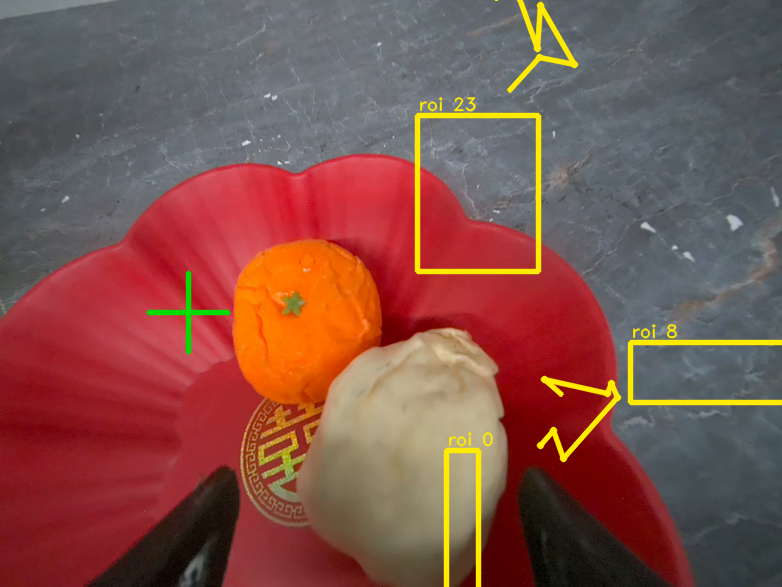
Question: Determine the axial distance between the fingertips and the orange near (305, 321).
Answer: 48 mm.

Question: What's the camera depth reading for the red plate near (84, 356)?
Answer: 152 mm.

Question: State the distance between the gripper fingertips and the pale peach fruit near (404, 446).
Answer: 12 mm.

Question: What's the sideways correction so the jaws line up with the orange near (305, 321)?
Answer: 28 mm to the left.

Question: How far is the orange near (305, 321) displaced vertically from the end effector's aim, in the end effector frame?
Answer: 21 mm up.

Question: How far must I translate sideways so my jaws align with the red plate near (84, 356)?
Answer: 136 mm to the left.

